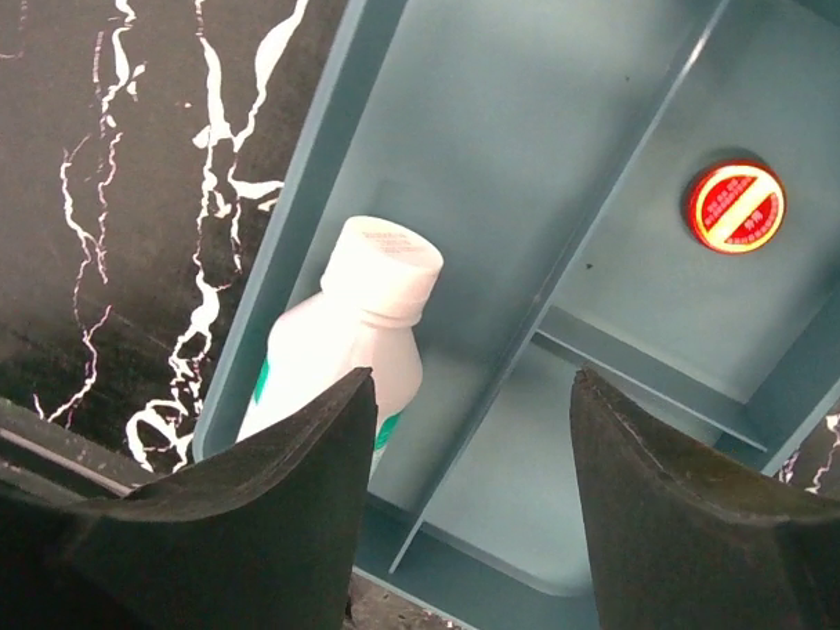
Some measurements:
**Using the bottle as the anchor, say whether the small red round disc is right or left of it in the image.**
right

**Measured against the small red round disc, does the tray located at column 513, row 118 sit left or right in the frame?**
left

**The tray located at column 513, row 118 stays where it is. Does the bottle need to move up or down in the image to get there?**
up

